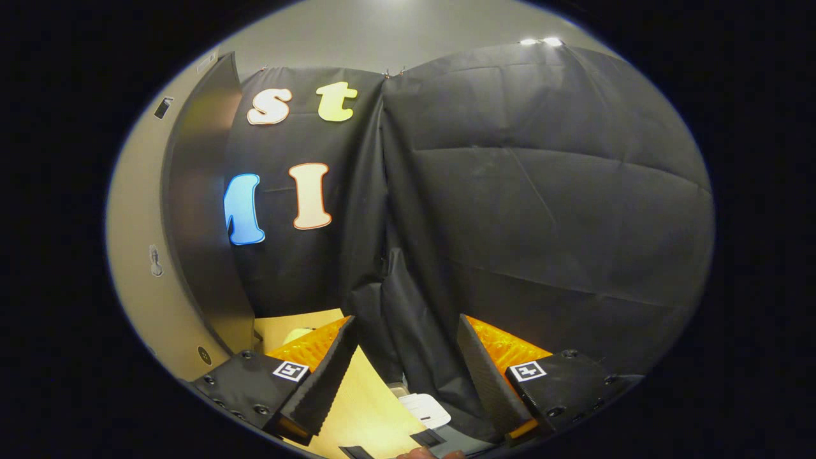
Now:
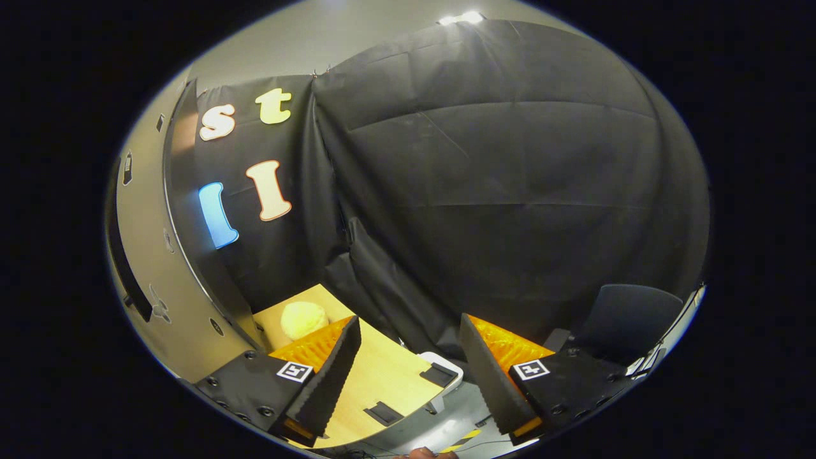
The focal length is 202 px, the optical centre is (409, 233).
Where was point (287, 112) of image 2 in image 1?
[349, 111]
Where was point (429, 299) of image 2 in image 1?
[449, 352]
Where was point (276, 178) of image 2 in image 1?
[322, 184]
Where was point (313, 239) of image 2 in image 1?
[346, 259]
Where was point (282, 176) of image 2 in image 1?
[329, 184]
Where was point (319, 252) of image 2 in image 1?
[349, 275]
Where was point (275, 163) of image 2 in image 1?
[324, 167]
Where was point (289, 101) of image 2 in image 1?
[354, 99]
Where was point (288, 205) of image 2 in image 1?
[328, 218]
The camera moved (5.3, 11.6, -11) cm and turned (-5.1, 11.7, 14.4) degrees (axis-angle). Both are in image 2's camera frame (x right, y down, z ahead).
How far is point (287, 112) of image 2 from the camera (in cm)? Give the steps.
Match in image 1: (349, 111)
Lens distortion: too large to triangulate
Depth by eye ≈ 71.9 cm
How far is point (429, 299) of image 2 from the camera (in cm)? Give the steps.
Match in image 1: (449, 352)
Lens distortion: too large to triangulate
Depth by eye ≈ 93.2 cm
